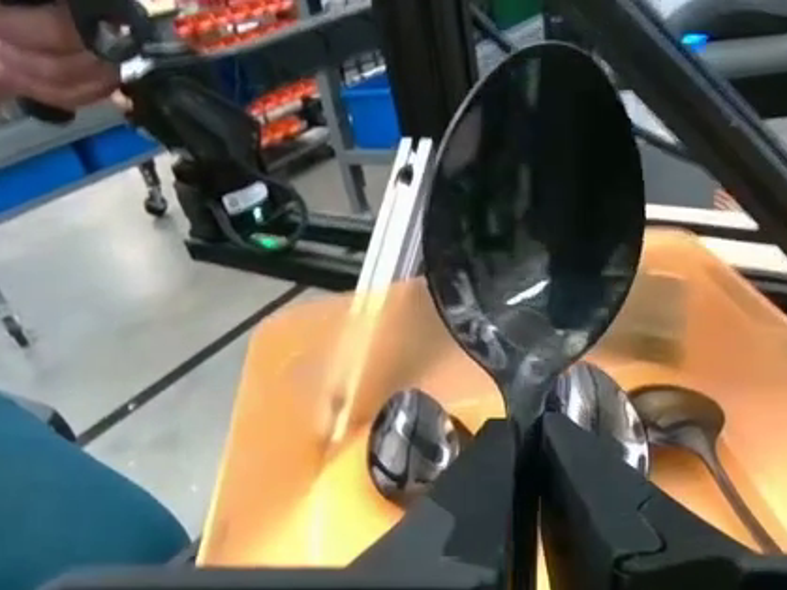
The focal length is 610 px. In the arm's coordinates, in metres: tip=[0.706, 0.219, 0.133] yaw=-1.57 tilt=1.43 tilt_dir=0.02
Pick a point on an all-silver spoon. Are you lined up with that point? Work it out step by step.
All-silver spoon: pixel (536, 207)
Spot straight below the gripper: (515, 443)
Offset right in the image ≈ 0.010 m
Offset up in the image ≈ 0.025 m
Image right, in the arm's axes = (cos(yaw), sin(yaw)) = (cos(-1.57), sin(-1.57)) = (0.001, -1.000)
Image up, in the arm's axes = (-sin(yaw), cos(yaw)) = (1.000, 0.001)
Move = offset right × image right + offset up × image up = 0.010 × (0.001, -1.000) + 0.025 × (1.000, 0.001) = (0.025, -0.010) m
New position = tip + move = (0.706, 0.219) + (0.025, -0.010) = (0.731, 0.209) m
Length of the move = √(0.025² + (-0.010)²) = 0.027 m
Lined up (within 0.02 m)? 0.027 ≥ 0.02, so no
